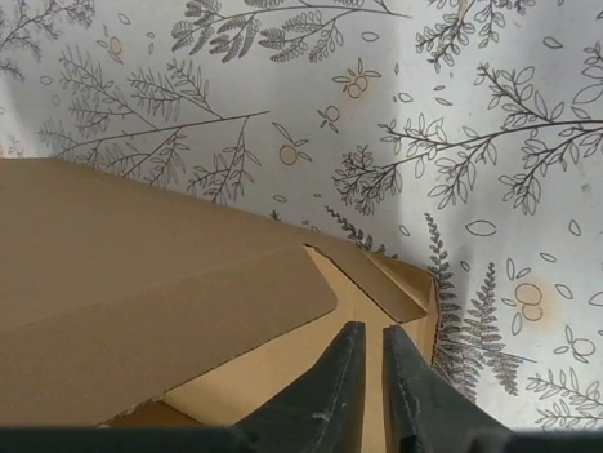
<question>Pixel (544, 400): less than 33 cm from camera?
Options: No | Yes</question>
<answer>Yes</answer>
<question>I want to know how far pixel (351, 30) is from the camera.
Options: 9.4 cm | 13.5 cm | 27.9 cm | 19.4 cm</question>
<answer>19.4 cm</answer>
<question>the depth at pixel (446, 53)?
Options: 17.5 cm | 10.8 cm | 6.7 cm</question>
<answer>17.5 cm</answer>
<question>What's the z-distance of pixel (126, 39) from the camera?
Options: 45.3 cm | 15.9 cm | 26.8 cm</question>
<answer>26.8 cm</answer>
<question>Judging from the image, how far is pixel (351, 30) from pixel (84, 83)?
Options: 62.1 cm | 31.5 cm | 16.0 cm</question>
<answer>16.0 cm</answer>
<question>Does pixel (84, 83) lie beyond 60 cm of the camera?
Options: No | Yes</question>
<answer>No</answer>
